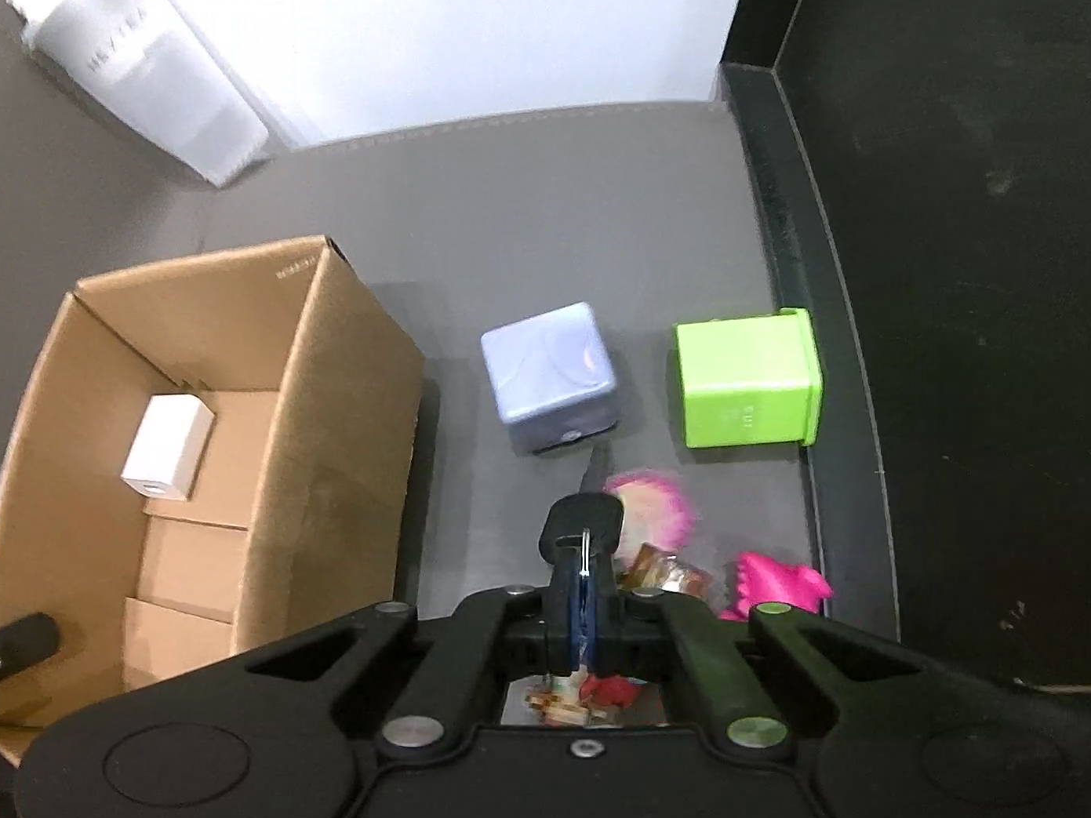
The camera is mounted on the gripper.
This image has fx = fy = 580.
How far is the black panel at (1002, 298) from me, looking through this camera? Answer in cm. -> 14.7
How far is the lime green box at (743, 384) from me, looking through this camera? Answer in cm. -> 19.5
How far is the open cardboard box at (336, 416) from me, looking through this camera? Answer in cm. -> 15.8
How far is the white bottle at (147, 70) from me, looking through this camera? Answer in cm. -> 20.0
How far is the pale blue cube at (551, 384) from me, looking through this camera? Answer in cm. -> 20.1
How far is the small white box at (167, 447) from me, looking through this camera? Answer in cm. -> 20.5
